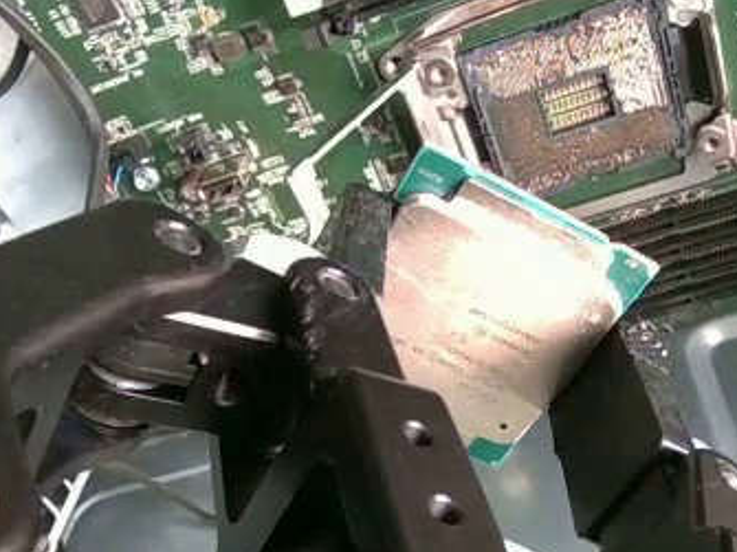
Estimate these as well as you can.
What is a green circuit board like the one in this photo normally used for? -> Connecting electronic components
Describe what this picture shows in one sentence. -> A black gripper holds a computer processor with a metal lid near an open socket on a green circuit board.
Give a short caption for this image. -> Gripper holding a processor near its socket
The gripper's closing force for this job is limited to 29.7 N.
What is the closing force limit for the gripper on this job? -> The gripper's closing force is limited to 29.7 N.
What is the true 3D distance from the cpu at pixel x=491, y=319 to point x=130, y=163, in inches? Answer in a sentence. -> Measured in 3D, the distance from the cpu at pixel x=491, y=319 to point x=130, y=163 is 6.8 in.
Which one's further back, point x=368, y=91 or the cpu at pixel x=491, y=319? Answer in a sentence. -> Measured from the camera, the farther of point x=368, y=91 and the cpu at pixel x=491, y=319 is point x=368, y=91.
